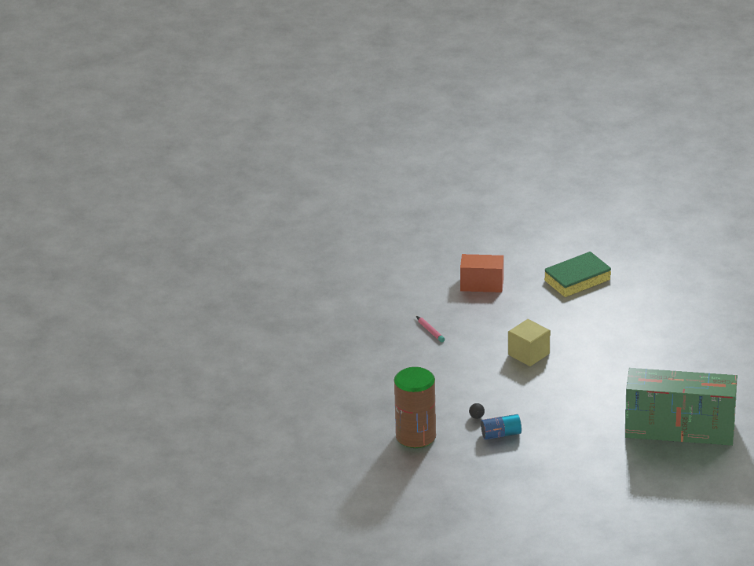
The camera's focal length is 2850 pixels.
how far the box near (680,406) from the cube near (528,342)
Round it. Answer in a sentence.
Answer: The estimated distance from the cube near (528,342) to the box near (680,406) is 0.3 m.
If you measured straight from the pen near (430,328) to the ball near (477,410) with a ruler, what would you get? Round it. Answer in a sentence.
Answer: The pen near (430,328) and the ball near (477,410) are 0.3 m apart.
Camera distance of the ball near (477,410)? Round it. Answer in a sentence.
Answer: The range from the camera to the ball near (477,410) is 4.7 m.
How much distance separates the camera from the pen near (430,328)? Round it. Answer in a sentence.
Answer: The distance between the camera and the pen near (430,328) comes out to 4.9 m.
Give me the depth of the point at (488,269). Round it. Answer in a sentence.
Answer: The camera sees the point at (488,269) at a depth of 5.0 m.
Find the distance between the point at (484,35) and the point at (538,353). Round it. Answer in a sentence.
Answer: Measured point to point, the point at (484,35) and the point at (538,353) are 1.1 m apart.
